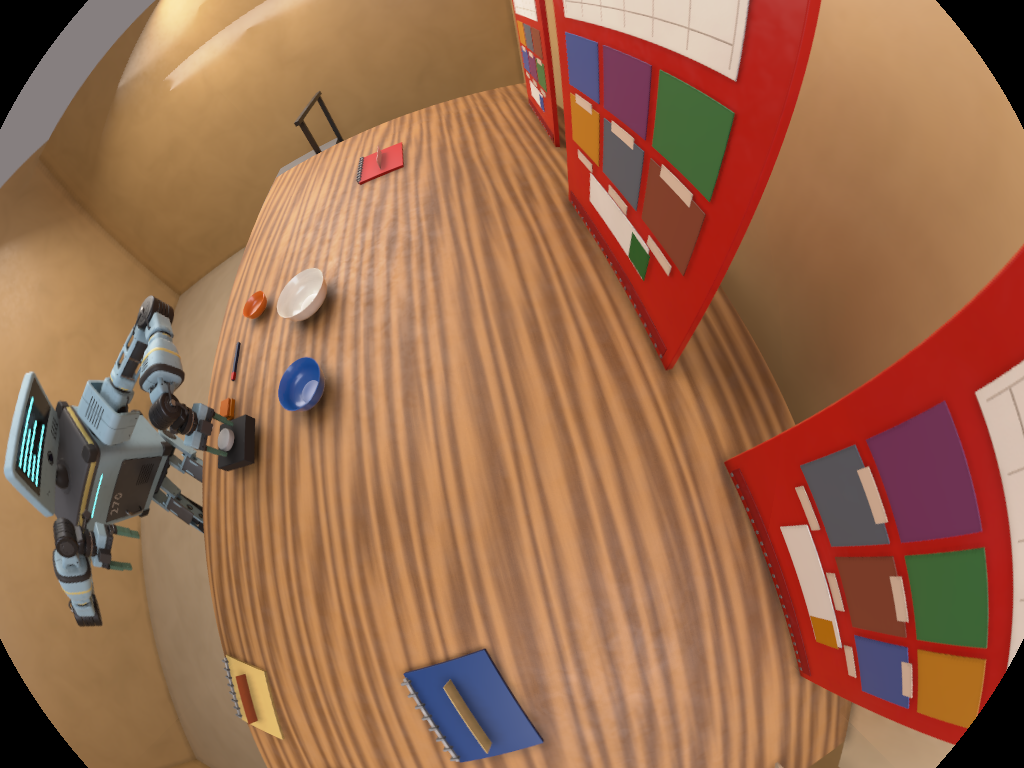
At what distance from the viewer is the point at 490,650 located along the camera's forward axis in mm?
511

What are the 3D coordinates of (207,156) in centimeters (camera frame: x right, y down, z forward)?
(-254.0, -189.8, 160.4)

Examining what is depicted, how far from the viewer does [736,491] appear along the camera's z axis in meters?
0.556

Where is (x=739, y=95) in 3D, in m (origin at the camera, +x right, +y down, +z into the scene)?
(0.228, -0.289, 0.204)

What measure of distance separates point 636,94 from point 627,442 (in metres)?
0.610

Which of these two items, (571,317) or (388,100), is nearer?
(571,317)

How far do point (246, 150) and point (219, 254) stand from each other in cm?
124.8

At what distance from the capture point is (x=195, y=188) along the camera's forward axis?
1772 mm

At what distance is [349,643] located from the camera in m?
0.536

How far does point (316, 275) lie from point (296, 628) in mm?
978

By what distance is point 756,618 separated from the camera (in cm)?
44.4

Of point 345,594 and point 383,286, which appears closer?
point 345,594

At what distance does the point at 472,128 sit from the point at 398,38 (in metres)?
1.503

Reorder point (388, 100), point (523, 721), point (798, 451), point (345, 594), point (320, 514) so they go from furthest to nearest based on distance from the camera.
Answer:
point (388, 100), point (320, 514), point (345, 594), point (523, 721), point (798, 451)

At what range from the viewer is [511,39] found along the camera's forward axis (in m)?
1.676

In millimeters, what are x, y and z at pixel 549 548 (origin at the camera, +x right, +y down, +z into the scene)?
(68, 300, 578)

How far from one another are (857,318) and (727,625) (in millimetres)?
700

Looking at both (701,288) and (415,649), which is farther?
(415,649)

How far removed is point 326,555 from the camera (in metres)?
0.622

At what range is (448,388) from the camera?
73.5cm

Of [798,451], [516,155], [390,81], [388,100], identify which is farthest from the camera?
[388,100]

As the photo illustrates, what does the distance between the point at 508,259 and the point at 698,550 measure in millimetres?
799

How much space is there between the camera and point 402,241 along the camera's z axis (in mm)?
956
